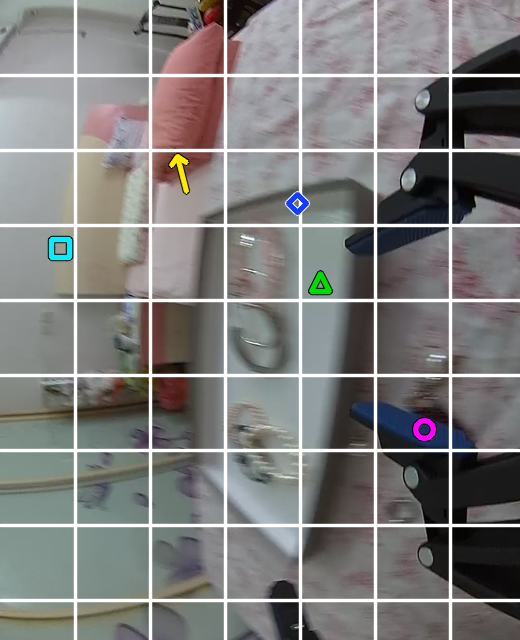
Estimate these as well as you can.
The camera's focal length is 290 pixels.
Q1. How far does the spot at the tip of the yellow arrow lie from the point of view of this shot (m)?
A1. 1.021 meters.

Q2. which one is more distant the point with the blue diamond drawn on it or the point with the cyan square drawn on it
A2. The point with the cyan square drawn on it.

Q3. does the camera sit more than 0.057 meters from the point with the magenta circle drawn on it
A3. Yes.

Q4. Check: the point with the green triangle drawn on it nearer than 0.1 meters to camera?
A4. No.

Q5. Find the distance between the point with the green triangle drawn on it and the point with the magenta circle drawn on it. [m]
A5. 0.163 meters.

